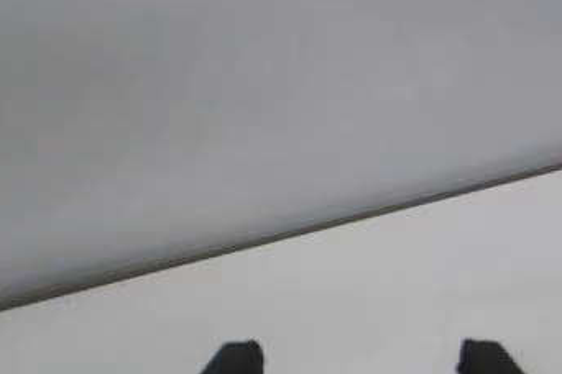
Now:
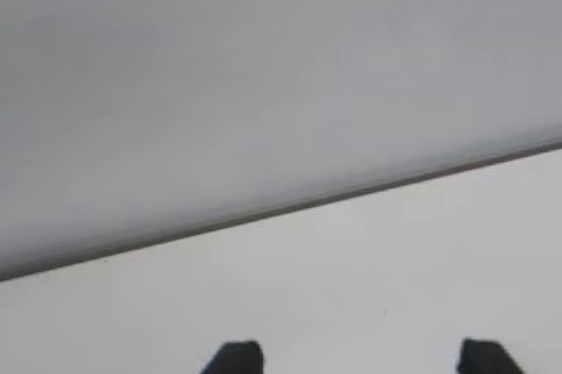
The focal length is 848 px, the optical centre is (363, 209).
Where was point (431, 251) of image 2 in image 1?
[443, 270]
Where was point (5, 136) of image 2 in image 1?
[18, 161]
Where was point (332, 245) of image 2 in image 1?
[344, 265]
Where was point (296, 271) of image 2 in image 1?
[308, 292]
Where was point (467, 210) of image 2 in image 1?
[479, 229]
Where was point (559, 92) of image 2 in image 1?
out of view
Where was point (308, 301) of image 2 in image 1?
[320, 321]
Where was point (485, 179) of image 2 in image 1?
[497, 197]
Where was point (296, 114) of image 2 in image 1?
[306, 134]
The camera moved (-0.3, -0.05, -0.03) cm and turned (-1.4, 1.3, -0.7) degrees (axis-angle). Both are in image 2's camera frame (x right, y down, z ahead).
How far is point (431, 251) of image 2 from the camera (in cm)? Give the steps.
In image 1: (443, 270)
Lens distortion: small
Without the rotation = (443, 270) rotated by (1.4, -1.3, 0.7) degrees = (423, 250)
Disparity in x = 423 - 431 = -8 px, too small to triangulate
Depth: about 30.4 cm
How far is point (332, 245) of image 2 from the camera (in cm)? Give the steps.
In image 1: (344, 265)
Lens distortion: small
Without the rotation = (344, 265) rotated by (1.4, -1.3, 0.7) degrees = (324, 244)
Disparity in x = 324 - 332 = -8 px, too small to triangulate
Depth: about 30.4 cm
